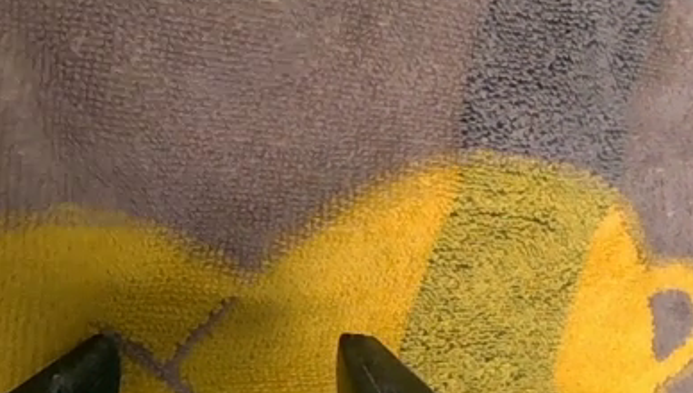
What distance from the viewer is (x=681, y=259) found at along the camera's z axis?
8.35 inches

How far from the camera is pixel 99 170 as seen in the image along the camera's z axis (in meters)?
0.137

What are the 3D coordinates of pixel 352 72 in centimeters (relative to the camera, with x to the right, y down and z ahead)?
(0.1, -2.4, 15.7)

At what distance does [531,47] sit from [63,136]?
0.331ft

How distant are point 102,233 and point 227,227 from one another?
0.97 inches

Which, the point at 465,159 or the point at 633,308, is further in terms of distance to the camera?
the point at 633,308

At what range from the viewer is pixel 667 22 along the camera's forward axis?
19.3 centimetres

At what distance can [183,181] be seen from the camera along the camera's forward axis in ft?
0.474

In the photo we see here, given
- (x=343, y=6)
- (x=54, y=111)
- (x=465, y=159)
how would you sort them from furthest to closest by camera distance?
1. (x=465, y=159)
2. (x=343, y=6)
3. (x=54, y=111)

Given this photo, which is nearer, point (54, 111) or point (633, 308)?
point (54, 111)

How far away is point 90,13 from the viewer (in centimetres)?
13.1

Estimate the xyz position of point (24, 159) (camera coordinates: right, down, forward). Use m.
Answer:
(-0.056, -0.006, 0.131)

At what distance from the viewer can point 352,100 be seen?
158 millimetres

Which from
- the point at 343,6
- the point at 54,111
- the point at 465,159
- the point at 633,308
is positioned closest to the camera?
the point at 54,111

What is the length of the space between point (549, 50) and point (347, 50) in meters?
0.049

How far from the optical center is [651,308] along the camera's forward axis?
0.694 feet

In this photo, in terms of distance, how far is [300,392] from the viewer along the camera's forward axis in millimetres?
167

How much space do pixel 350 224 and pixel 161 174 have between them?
42 millimetres

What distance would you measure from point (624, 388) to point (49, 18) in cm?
17.3

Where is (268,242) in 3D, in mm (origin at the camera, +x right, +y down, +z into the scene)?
(-16, 9, 156)

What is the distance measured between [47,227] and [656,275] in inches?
6.06

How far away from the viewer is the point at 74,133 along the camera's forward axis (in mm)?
134
